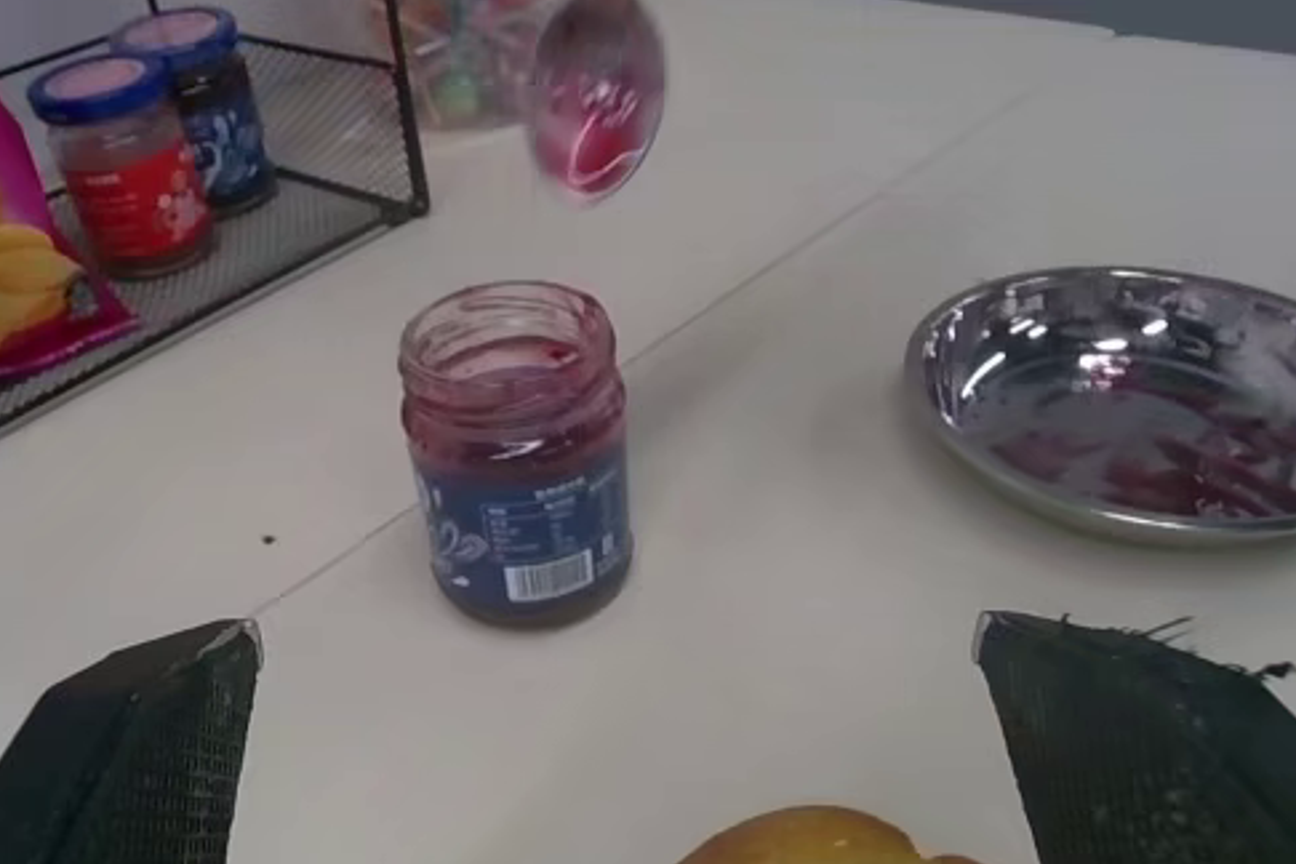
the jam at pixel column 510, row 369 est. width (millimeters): 53
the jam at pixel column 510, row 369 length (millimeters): 90
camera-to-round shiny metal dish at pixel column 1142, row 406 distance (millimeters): 333
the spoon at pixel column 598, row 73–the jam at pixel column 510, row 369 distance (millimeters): 81
